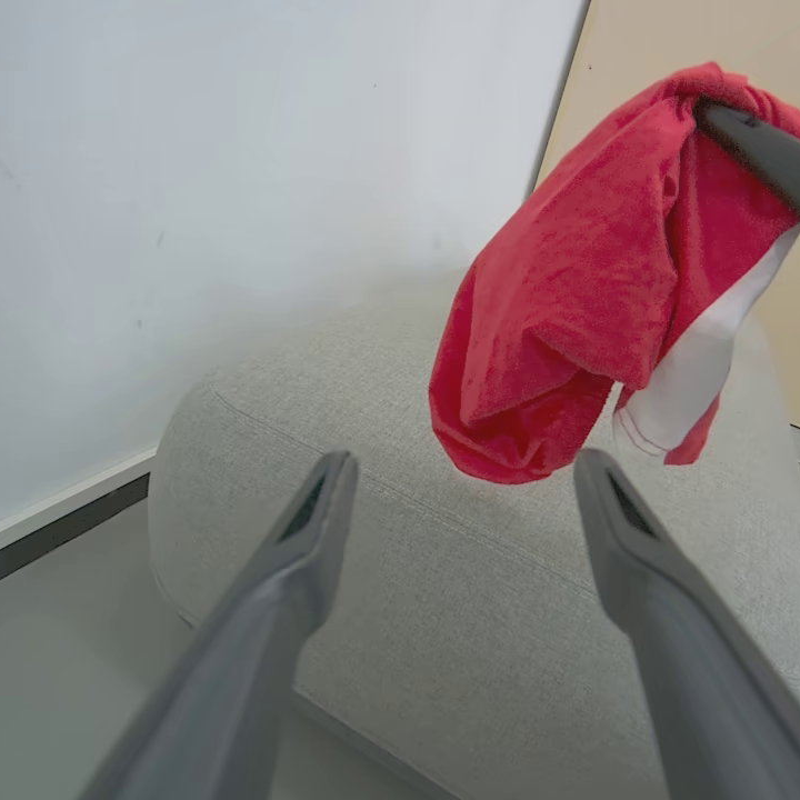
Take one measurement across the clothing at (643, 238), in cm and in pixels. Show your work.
Actual span ≈ 20.5 cm
Endpoints: (526, 482), (723, 72)
Span in the image = √((723 - 526)² + (482 - 72)²) = 455 px
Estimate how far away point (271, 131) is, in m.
0.673
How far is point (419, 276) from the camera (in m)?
1.195
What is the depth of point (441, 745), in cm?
40.1
